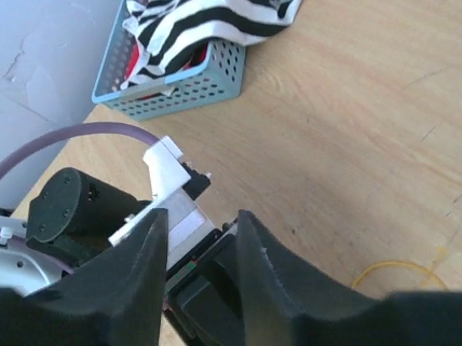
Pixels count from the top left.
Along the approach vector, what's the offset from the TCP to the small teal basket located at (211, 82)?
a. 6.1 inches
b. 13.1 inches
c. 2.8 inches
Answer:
b
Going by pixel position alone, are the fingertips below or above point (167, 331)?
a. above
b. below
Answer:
a
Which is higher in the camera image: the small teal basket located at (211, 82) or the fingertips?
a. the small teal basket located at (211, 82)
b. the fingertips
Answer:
a
